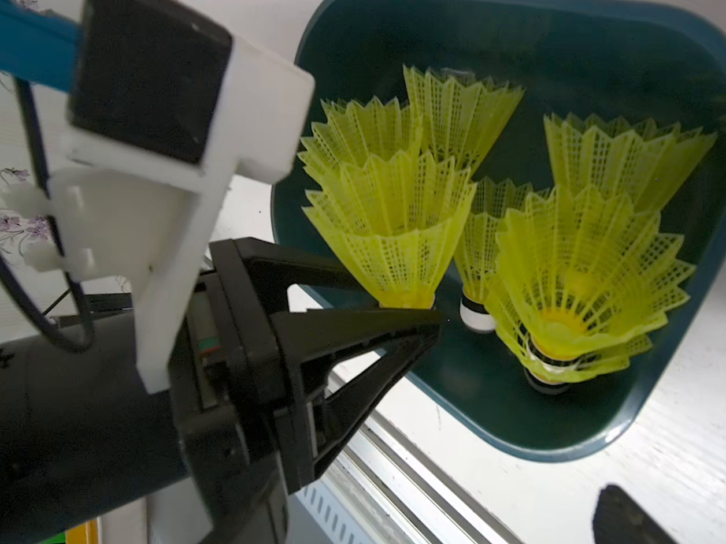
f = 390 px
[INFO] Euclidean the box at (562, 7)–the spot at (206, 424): 0.172 metres
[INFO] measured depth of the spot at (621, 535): 0.072 metres
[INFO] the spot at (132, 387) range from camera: 0.132 metres
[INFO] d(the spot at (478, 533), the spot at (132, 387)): 0.218 metres
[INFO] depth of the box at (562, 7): 0.133 metres
